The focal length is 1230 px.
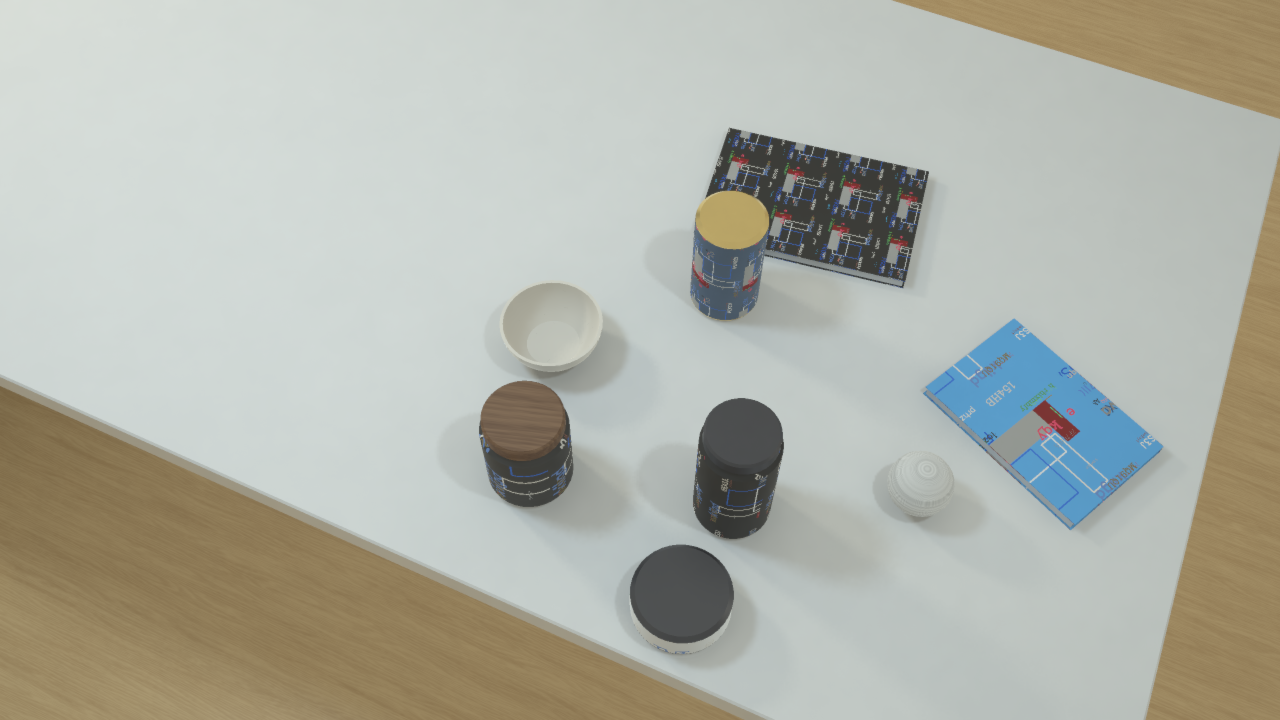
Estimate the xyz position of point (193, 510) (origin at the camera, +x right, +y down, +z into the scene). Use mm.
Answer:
(-654, 221, 1807)

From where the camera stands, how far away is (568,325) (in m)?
1.176

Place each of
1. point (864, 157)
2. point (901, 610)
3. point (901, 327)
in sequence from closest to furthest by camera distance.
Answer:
1. point (901, 610)
2. point (901, 327)
3. point (864, 157)

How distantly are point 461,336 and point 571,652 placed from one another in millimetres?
679

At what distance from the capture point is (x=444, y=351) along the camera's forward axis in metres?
1.165

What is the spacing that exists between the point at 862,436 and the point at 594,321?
26.9 cm

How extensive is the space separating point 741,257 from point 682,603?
0.310 m

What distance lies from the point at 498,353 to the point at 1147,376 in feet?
1.999

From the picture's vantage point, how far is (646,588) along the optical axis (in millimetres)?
1004

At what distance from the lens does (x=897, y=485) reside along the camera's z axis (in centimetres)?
104.7

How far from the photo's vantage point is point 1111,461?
109.3 centimetres

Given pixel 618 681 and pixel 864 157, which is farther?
pixel 618 681

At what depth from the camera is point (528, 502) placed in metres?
1.066

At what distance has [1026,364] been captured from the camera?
45.12 inches

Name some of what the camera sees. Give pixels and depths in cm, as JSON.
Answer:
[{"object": "can", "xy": [728, 254], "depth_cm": 109.1}, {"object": "bowl", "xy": [551, 325], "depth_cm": 117.6}]

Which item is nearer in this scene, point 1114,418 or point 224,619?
point 1114,418

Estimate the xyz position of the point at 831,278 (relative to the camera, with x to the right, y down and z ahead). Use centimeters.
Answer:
(18.8, -8.0, 121.2)

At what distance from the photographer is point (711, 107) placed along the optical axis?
4.367 ft
